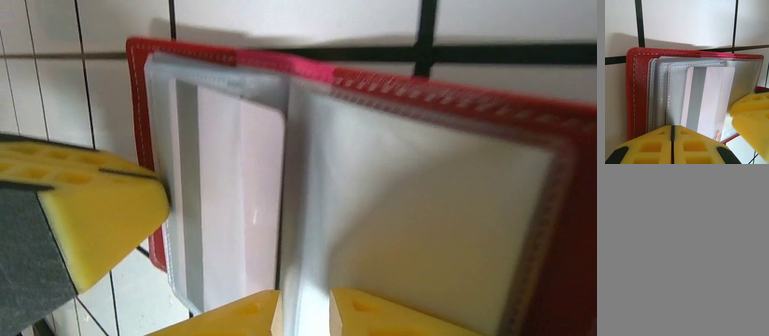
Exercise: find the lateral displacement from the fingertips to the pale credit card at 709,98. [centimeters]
3.1cm right
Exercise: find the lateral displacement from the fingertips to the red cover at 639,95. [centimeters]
2.0cm left
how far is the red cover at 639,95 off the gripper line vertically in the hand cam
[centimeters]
3.1cm up
